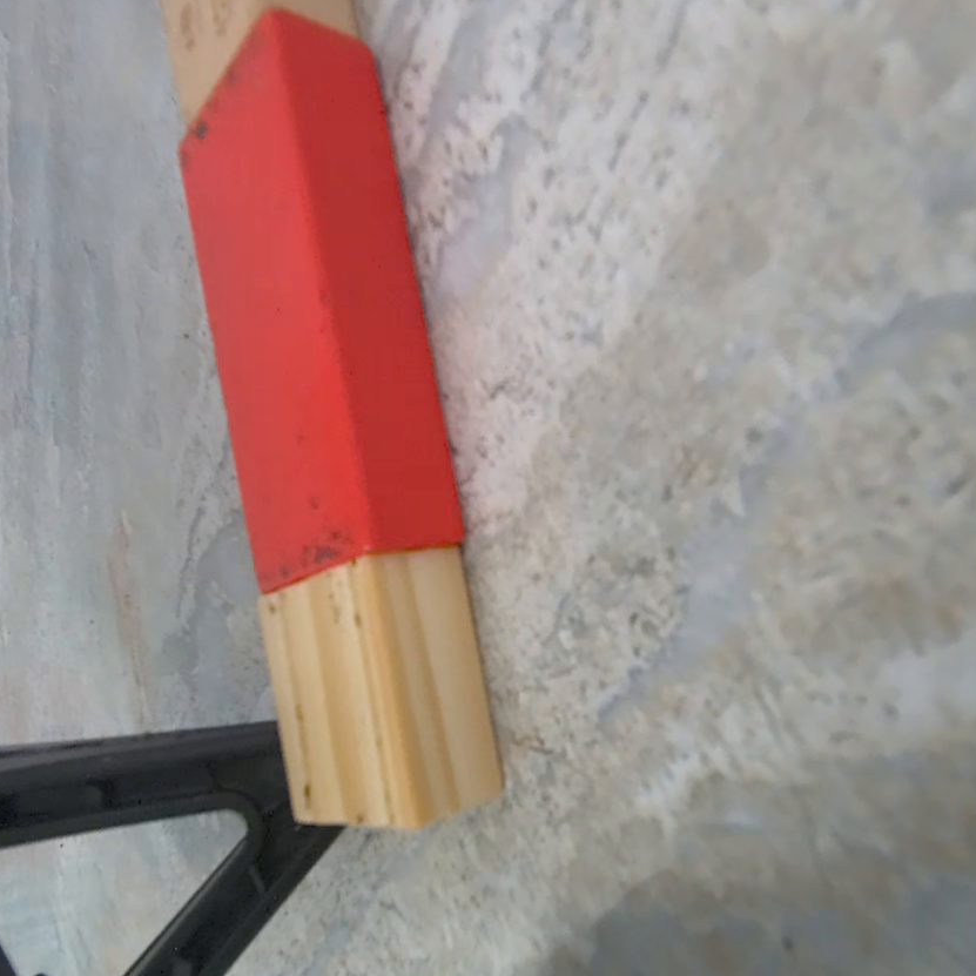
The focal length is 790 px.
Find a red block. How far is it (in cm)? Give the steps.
Pixel: (283, 152)
Opposite edges: (261, 18), (360, 555)
Size in pixels = sqrt((360 - 261)^2 + (555 - 18)^2) = 546 px
Physical size: about 6.0 cm
Distance from the camera = focal length * physical size / size in pixels = 790 * 6.0 / 546 = 8.7 cm
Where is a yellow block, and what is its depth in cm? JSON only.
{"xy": [370, 632], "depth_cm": 9.2}
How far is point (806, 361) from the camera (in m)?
0.067
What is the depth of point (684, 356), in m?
0.075
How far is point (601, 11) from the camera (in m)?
0.077
